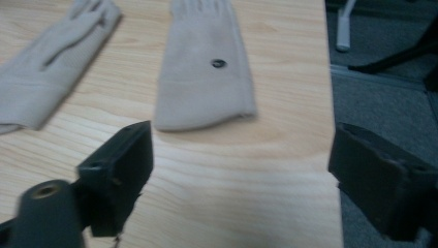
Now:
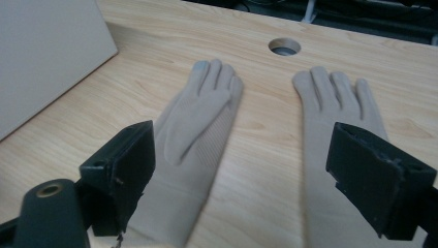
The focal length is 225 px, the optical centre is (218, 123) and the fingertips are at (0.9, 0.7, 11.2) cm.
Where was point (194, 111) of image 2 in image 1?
[63, 30]
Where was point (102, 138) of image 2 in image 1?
out of view
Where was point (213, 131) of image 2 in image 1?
[83, 44]
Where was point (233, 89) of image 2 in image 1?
[110, 15]
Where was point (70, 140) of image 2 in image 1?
out of view
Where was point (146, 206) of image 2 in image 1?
out of view
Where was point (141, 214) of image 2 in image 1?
out of view
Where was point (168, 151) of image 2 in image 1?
[34, 63]
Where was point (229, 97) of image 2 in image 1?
[101, 17]
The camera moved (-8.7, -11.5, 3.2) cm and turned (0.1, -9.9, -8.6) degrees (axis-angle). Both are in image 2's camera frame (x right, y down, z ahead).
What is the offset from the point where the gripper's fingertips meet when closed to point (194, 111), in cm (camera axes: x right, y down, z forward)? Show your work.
In image 1: (63, 30)
Lens distortion: small
Corrected for the turn = (63, 30) rotated by (-0.1, 9.9, 8.6) degrees = (128, 21)
Disparity in y = 21 - 111 = -90 px
Pixels from centre = 21 - 123 = -102 px
Depth = (focal length × move down - pixels from centre × move ahead) / disparity = (225 × (-11.5) - (-102) × 3.2) / (-90) = (-2587.5 - (-326.4)) / (-90) = -2261.1 / (-90) = 25.1 cm
Right of the camera = (x - centre x) × depth / focal length = (194 - 218) × 25.1 / 225 = -2.7 cm
Down from the camera = (y - centre y) × depth / focal length = (111 - 123) × 25.1 / 225 = -1.3 cm
From the fingertips = (right, down, depth) - fingertips = (-2.7, -1.3, 25.1) - (0.9, 0.7, 11.2) = (-3.6, -2.0, 13.9) cm
Would closing now pinch that exact spot? no
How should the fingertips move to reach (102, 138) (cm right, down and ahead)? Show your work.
In image 1: out of view, so can't triangulate
Estimated depth ≈ 25.5 cm
Right of the camera = (x - centre x) × depth / focal length = (102 - 218) × 25.5 / 225 = -13.1 cm
Down from the camera = (y - centre y) × depth / focal length = (138 - 123) × 25.5 / 225 = 1.7 cm
From the fingertips = (right, down, depth) - fingertips = (-13.1, 1.7, 25.5) - (0.9, 0.7, 11.2) = (-14.0, 1.0, 14.3) cm
Would closing now pinch that exact spot? no
